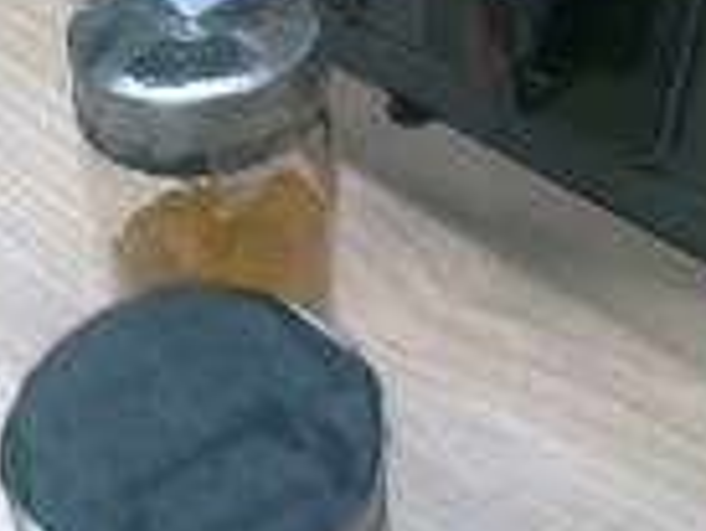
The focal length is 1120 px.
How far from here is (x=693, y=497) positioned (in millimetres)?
299

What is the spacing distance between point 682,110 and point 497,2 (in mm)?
66

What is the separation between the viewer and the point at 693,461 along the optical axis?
0.31m

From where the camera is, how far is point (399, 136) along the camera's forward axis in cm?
40.1

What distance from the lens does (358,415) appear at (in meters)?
0.13

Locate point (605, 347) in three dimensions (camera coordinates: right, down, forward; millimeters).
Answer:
(73, 23, 333)

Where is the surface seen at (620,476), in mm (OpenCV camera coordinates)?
(69, 54, 304)

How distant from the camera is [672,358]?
33.0cm

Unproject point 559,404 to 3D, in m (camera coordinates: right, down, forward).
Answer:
(0.056, 0.037, 0.319)

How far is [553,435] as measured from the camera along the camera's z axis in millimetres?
312

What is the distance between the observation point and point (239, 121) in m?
0.23

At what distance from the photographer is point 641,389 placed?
32.3cm

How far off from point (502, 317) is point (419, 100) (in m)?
0.09

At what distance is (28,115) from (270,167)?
19.5 centimetres

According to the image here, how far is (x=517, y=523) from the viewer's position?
295 millimetres
